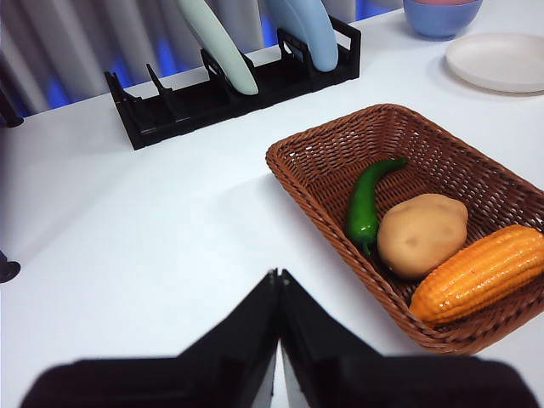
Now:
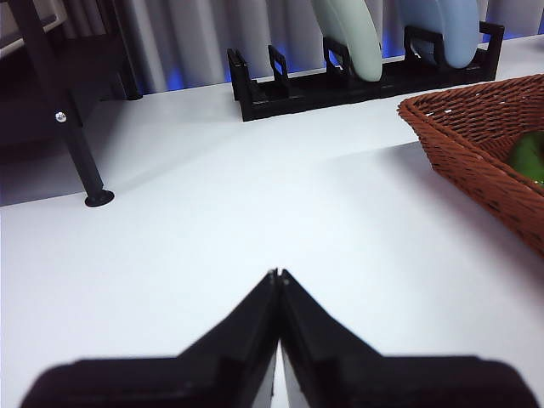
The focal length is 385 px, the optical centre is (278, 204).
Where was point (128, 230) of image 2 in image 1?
[42, 306]
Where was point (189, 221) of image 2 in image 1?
[97, 287]
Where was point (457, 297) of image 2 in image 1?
hidden
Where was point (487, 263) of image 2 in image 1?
[334, 294]
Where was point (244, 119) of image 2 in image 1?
[134, 147]
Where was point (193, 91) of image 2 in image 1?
[78, 106]
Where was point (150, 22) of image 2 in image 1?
[13, 42]
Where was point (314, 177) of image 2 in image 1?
[205, 217]
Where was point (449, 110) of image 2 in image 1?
[309, 147]
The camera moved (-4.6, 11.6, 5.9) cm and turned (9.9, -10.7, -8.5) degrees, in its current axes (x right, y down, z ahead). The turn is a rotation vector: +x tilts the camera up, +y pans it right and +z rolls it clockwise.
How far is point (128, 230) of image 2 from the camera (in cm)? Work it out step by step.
Match in image 1: (42, 306)
Lens distortion: small
Corrected for the turn = (42, 306) rotated by (-9.9, 10.7, 8.5) degrees = (106, 337)
Disparity in y = 337 − 230 = 107 px
Pixels from centre = 337 − 204 = 133 px
Depth = (focal length × move down − pixels from centre × move ahead) ÷ disparity = (385 × 11.6 − 133 × 5.9) ÷ 107 = (4466 − 784.7) ÷ 107 = 3681.3 ÷ 107 = 34.4 cm
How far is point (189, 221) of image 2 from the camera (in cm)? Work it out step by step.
Match in image 1: (97, 287)
Lens distortion: small
Corrected for the turn = (97, 287) rotated by (-9.9, 10.7, 8.5) degrees = (158, 329)
Disparity in y = 329 − 221 = 108 px
Pixels from centre = 329 − 204 = 125 px
Depth = (focal length × move down − pixels from centre × move ahead) ÷ disparity = (385 × 11.6 − 125 × 5.9) ÷ 108 = (4466 − 737.5) ÷ 108 = 3728.5 ÷ 108 = 34.5 cm
